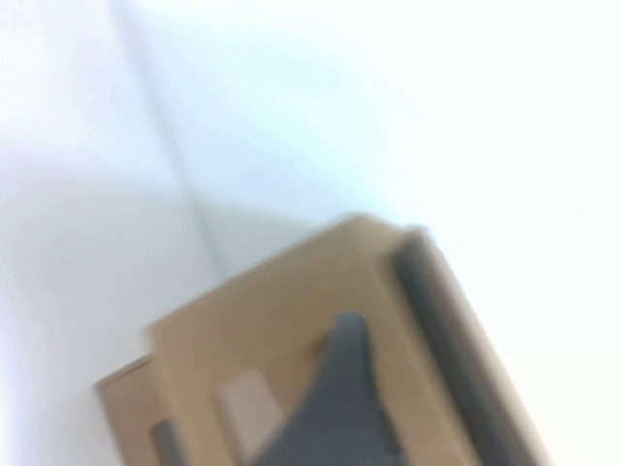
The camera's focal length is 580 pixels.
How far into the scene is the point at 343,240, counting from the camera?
26.4 cm
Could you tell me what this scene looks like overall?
The view is blurry and tilted, with brown cardboard boxes in the lower part and a dark grey shape in front of them. Behind them are pale, whitish surfaces, and the right side is so bright that it is washed out.
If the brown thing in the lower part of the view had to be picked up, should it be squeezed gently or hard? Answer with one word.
Gently
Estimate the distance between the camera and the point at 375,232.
29.1 cm
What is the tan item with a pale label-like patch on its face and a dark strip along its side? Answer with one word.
Box
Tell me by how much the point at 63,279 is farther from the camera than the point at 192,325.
21.1 cm
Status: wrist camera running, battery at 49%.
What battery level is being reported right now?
49%
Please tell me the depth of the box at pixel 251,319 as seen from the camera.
27.7 cm
